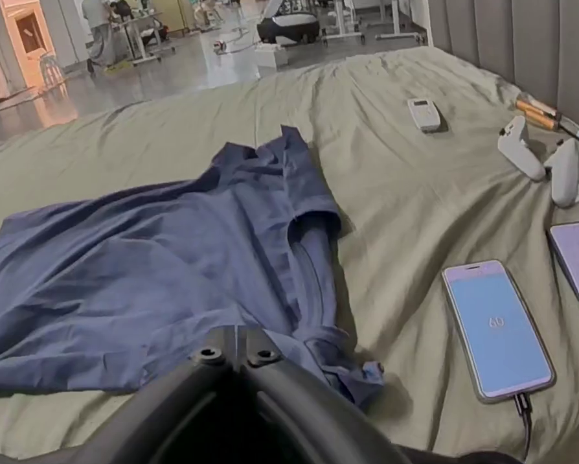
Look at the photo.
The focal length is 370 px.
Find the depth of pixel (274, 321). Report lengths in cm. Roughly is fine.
I'd say 35 centimeters.

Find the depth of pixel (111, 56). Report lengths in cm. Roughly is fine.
I'd say 545 centimeters.

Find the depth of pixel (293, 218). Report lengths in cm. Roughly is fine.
I'd say 43 centimeters.

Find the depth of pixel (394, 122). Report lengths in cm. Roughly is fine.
I'd say 67 centimeters.

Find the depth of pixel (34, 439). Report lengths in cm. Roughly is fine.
I'd say 26 centimeters.

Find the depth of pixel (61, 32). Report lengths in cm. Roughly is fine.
I'd say 559 centimeters.

